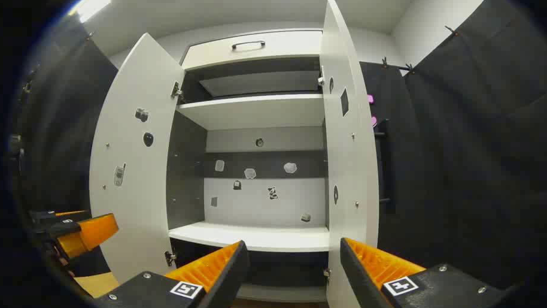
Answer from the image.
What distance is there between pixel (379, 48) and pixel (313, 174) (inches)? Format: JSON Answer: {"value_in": 73.7}
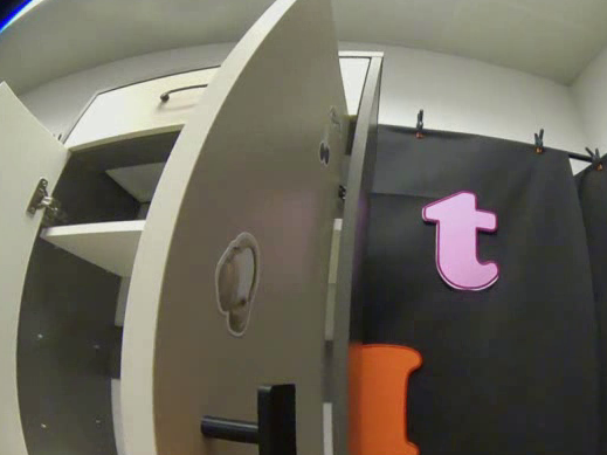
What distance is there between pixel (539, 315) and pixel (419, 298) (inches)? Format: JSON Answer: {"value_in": 11.6}
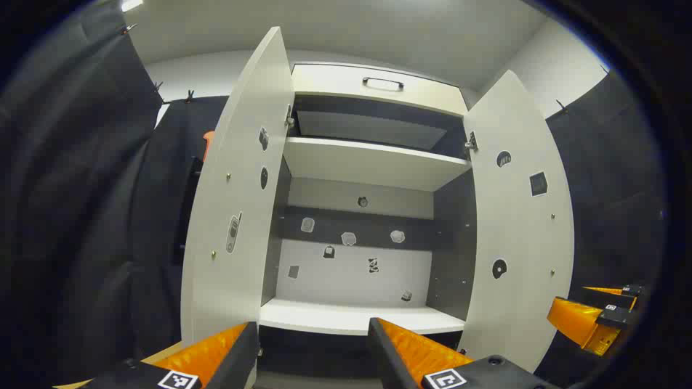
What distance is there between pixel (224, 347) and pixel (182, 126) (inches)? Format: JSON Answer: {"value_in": 51.9}
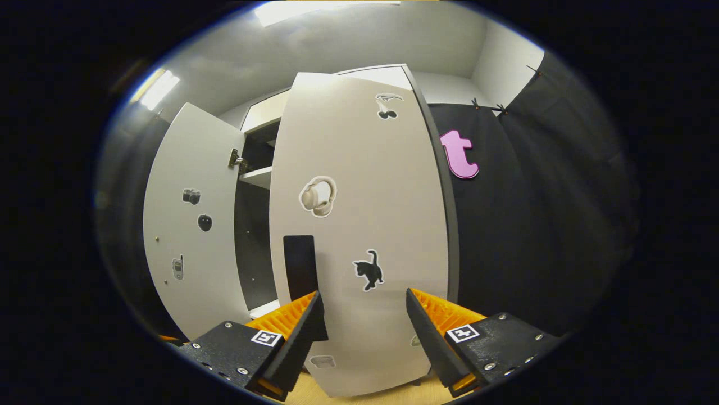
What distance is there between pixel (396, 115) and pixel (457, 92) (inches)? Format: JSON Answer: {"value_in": 68.8}
